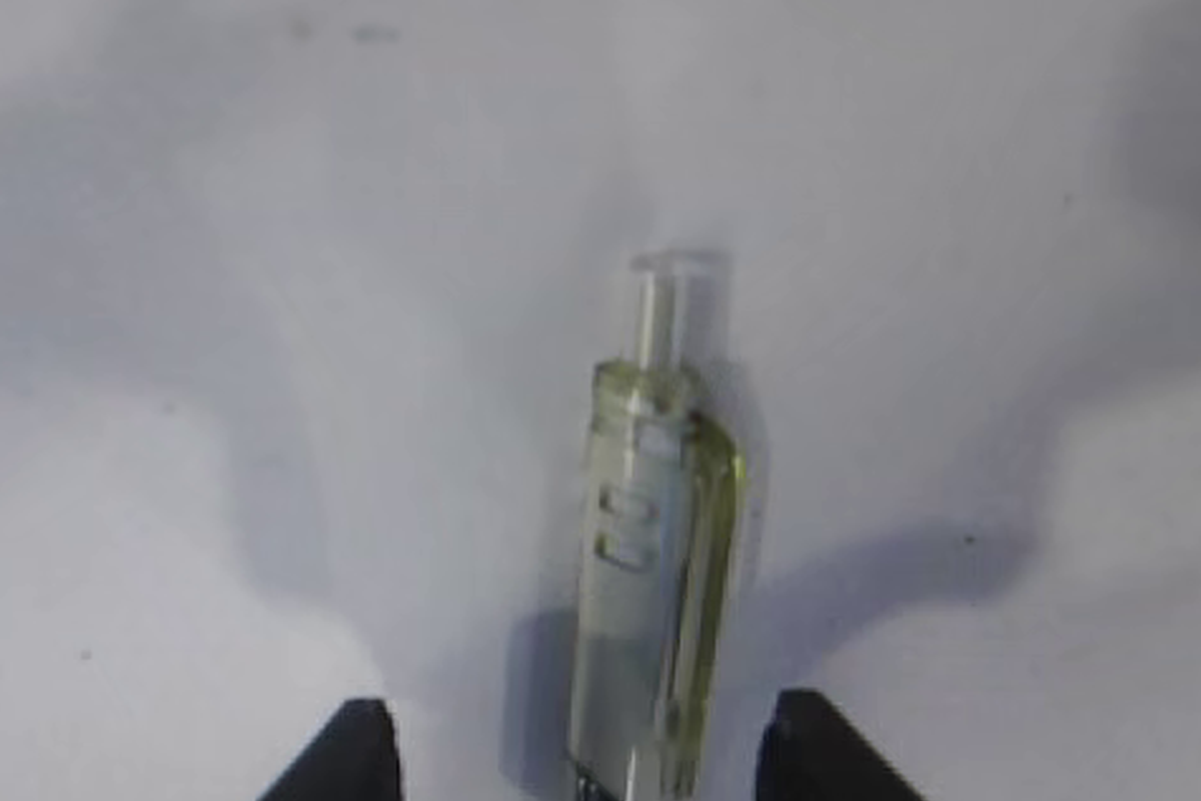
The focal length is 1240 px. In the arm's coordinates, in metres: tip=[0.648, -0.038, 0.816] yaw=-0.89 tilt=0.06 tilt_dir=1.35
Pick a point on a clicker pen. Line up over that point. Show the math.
Clicker pen: at (635, 749)
Spot straight below the gripper: (574, 684)
Gap right in the picture ≈ 0.007 m
Gap up in the picture ≈ -0.007 m
Picture right, in the arm's axes = (cos(yaw), sin(yaw)) = (cos(-0.89), sin(-0.89)) = (0.629, -0.777)
Picture up, in the arm's axes = (-sin(yaw), cos(yaw)) = (0.777, 0.629)
Move = gap right × picture right + gap up × picture up = 0.007 × (0.629, -0.777) + (-0.007) × (0.777, 0.629) = (-0.001, -0.010) m
New position = tip + move = (0.648, -0.038) + (-0.001, -0.010) = (0.647, -0.048) m
Distance to move = √((-0.001)² + (-0.010)²) = 0.010 m
Lined up before the move (within 0.02 m)? 0.010 < 0.02, so yes
